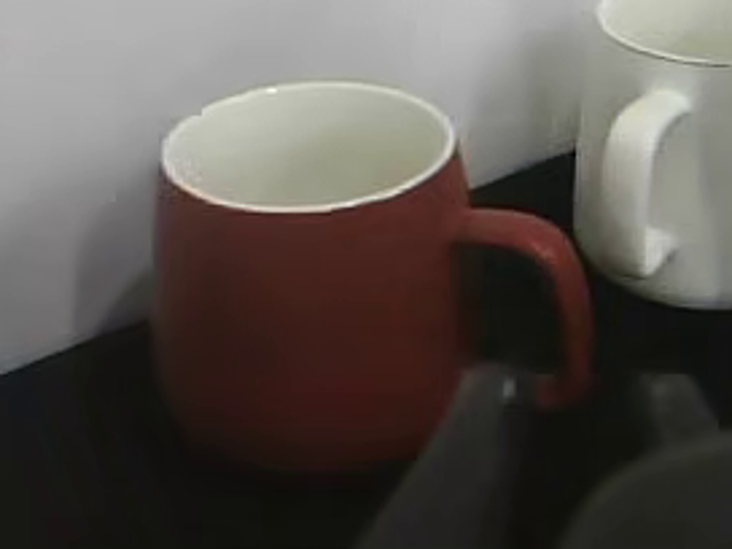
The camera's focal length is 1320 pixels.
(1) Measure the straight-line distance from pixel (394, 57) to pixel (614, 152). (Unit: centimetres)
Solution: Approximately 10.2 centimetres
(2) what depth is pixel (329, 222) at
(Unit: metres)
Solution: Approximately 0.328 metres
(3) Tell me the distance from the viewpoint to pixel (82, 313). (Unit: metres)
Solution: Approximately 0.420 metres
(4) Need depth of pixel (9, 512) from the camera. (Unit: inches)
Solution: Approximately 14.2 inches
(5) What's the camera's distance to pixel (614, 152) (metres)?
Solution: Approximately 0.386 metres
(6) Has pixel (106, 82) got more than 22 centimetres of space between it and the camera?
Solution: Yes
